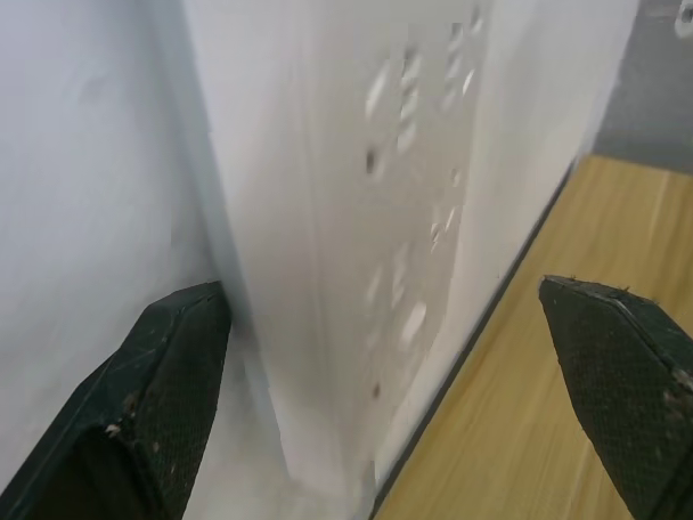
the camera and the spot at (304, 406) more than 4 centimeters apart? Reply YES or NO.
YES.
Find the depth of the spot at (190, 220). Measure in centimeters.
~8.3 centimeters.
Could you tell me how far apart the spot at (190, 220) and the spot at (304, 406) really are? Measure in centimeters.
~5.2 centimeters.
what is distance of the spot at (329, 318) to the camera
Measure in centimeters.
~9.7 centimeters.
